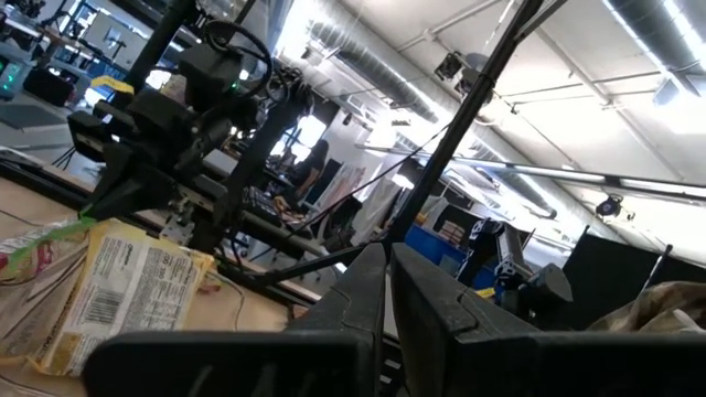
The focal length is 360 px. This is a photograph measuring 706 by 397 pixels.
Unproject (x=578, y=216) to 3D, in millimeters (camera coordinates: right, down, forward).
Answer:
(3153, 209, 5020)

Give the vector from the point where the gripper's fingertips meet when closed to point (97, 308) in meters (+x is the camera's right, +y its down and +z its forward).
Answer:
(-0.246, 0.078, 0.212)

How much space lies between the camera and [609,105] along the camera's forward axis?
3.153 m

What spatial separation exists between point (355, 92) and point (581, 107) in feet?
9.709

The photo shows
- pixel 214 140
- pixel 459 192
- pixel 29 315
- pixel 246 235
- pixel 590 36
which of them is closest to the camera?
pixel 29 315

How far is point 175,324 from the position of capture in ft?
1.179

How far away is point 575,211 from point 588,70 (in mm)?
2596

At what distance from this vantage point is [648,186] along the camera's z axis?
337.8 centimetres

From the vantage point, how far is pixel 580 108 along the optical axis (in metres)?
3.499

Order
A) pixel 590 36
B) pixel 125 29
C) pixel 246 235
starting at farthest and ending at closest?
pixel 125 29, pixel 590 36, pixel 246 235

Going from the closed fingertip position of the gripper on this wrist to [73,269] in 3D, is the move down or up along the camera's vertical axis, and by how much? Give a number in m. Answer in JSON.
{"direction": "down", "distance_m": 0.043}

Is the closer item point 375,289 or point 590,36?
point 375,289

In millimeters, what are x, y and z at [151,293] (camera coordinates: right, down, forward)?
(-201, 90, 348)

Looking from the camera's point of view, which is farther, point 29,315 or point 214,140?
point 214,140

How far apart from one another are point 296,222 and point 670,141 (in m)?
3.586

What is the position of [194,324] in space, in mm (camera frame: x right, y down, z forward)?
(-229, 174, 504)

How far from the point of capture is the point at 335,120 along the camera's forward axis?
5.217 metres

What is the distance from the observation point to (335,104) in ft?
16.927

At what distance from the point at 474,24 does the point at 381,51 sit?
1438 mm

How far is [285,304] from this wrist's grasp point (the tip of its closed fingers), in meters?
0.723

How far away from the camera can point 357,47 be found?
4.450 m

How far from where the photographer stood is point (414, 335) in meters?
0.081

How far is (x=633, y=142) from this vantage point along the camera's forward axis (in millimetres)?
3458

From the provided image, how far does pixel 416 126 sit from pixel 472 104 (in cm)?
458.2

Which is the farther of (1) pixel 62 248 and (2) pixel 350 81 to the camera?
(2) pixel 350 81

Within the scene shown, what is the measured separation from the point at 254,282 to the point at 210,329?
0.260 metres

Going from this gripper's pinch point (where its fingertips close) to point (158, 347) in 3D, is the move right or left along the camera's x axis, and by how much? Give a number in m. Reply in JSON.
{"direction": "left", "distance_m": 0.029}
